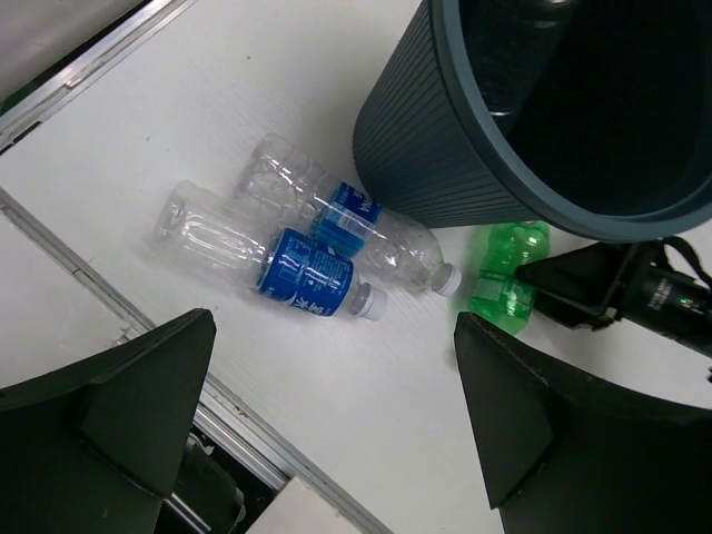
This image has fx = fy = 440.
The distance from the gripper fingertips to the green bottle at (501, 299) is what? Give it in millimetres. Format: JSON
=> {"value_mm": 324}
